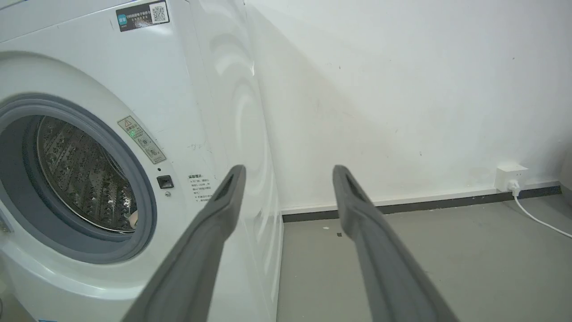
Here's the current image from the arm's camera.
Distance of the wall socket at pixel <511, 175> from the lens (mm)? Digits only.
806
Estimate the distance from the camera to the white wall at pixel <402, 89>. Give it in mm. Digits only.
750
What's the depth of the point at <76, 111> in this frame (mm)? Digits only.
324
